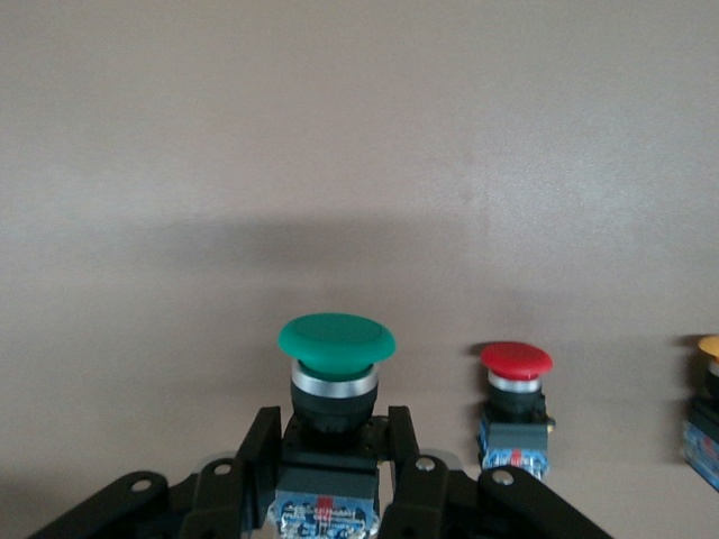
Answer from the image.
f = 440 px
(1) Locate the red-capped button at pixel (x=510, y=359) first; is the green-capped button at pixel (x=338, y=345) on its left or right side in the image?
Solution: left
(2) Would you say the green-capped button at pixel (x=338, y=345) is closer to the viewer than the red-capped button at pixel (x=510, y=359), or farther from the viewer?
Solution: closer
